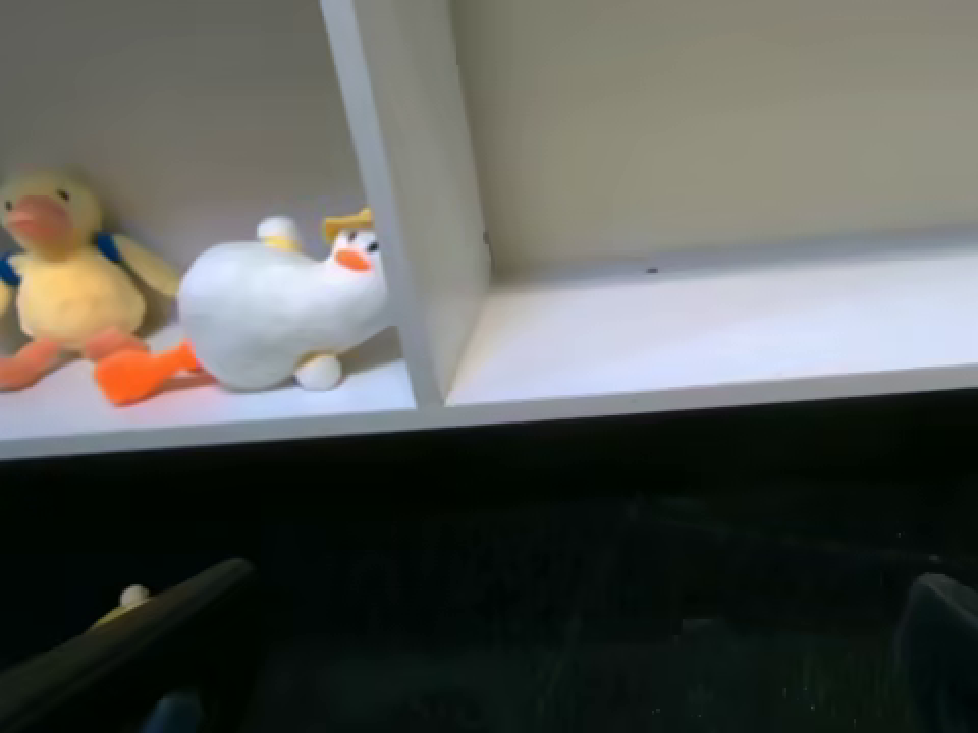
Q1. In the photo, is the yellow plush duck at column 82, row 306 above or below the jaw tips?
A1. Above.

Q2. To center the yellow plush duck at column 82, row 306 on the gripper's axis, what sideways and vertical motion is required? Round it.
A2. Left 31 cm, then down 8 cm.

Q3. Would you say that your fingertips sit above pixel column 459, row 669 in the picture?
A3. Yes.

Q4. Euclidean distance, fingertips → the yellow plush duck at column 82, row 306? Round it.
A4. Approximately 43 cm.

